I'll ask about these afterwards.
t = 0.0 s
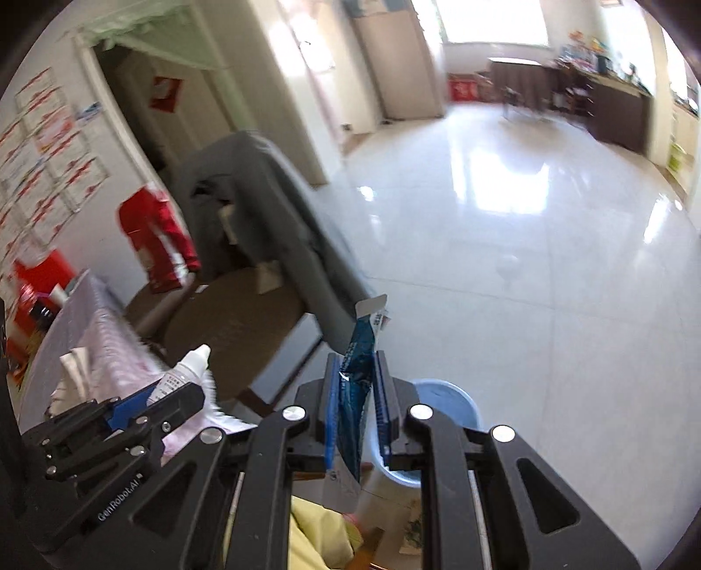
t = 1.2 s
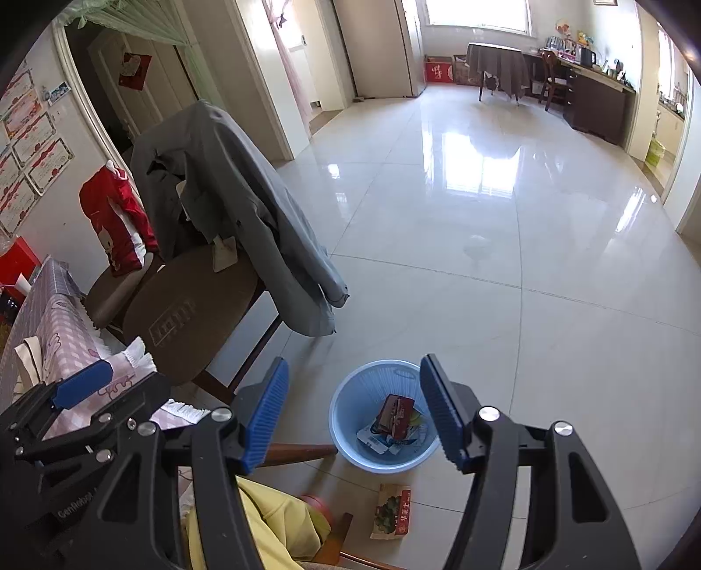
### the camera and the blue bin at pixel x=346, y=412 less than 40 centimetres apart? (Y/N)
N

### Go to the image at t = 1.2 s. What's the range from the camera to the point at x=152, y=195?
57.6 centimetres

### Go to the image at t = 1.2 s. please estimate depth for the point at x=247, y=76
128.8 centimetres

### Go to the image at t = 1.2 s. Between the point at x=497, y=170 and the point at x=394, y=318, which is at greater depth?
The point at x=497, y=170

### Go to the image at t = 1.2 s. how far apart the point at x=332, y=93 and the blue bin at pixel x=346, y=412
299.7 centimetres

